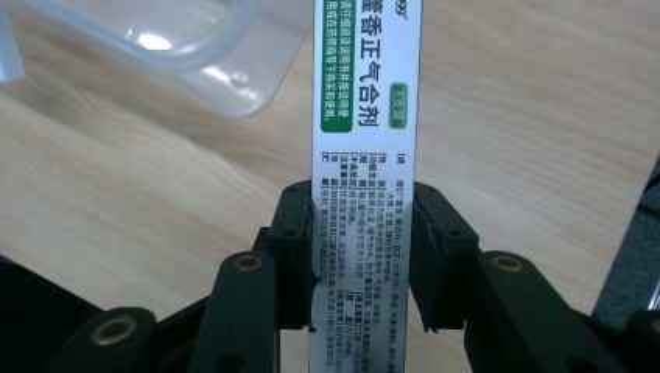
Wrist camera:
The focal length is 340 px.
Would you say the white box at x=366, y=156 lies more than 20 centimetres from where the camera is? (Y/N)
N.
Estimate the distance between the camera and point x=361, y=165.
Roughly 9.2 centimetres from the viewpoint.
how far away is point x=119, y=44 from the camera in this shot
Maybe 25.1 centimetres.
If you stretched a string from the white box at x=366, y=156 straight to point x=503, y=95, how long would it be?
Estimated: 19.1 centimetres.
Quick check: how far is point x=361, y=165 from point x=473, y=64?
It's about 19.2 centimetres.
Give me the range from the camera to point x=473, y=64.
Maybe 23.9 centimetres.
What's the depth to point x=503, y=95?
23.6 centimetres.
Point x=544, y=336 or point x=164, y=62, farther from camera?
Point x=164, y=62 is further away.
